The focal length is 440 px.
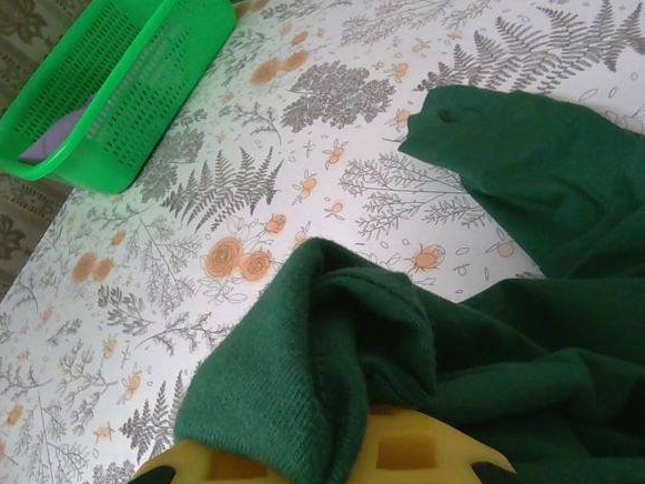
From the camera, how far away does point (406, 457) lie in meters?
0.071

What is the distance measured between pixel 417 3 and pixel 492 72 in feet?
0.451

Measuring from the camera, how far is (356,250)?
315 millimetres

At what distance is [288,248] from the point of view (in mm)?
349

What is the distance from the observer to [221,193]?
428 millimetres

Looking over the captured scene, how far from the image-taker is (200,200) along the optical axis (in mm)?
440

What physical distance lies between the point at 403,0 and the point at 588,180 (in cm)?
28.9

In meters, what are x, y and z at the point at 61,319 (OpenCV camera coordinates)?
(-0.284, 0.084, 0.462)

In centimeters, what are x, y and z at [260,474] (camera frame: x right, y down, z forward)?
(-0.9, 3.5, 6.4)

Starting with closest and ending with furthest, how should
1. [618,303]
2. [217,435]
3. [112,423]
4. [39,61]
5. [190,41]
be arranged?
[217,435], [618,303], [112,423], [190,41], [39,61]

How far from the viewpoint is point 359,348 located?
8.4 centimetres

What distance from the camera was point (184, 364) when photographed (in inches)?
13.51

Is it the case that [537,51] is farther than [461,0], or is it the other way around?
[461,0]

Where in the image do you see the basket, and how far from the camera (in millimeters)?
[113,89], 454 millimeters

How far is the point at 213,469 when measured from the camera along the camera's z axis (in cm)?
6.3

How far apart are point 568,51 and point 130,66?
0.416 meters

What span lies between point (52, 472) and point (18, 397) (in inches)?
4.61

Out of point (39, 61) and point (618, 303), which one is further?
point (39, 61)
